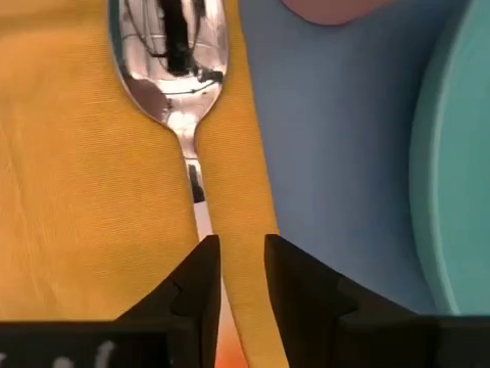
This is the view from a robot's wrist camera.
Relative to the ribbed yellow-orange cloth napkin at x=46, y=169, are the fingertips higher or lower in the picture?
lower
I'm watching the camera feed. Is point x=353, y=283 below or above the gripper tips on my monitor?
below
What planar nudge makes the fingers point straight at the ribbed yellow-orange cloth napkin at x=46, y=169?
left by 7.2 cm, up by 1.9 cm
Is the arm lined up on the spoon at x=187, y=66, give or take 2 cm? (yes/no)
no
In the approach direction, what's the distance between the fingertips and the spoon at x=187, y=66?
3.7 cm
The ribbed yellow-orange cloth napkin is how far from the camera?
12.5 cm
